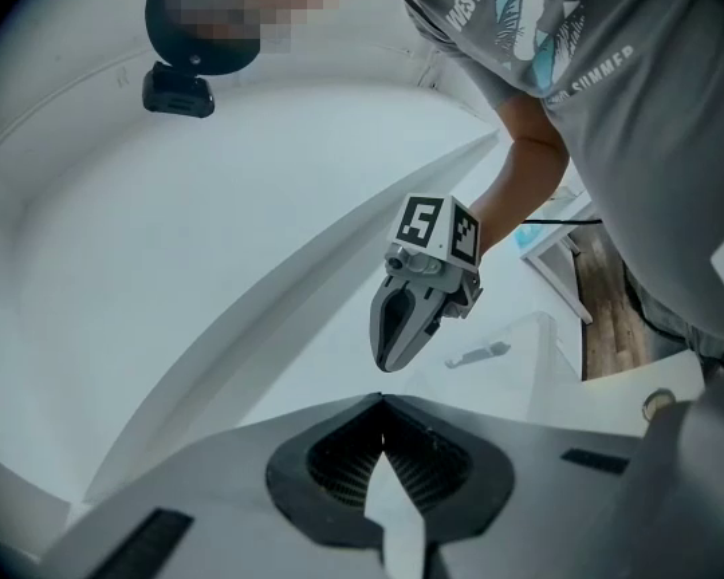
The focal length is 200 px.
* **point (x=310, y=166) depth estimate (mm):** 603
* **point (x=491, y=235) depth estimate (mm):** 241
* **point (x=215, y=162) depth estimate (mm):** 508
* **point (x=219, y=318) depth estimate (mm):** 368
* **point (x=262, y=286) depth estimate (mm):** 442
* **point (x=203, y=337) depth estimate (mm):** 350
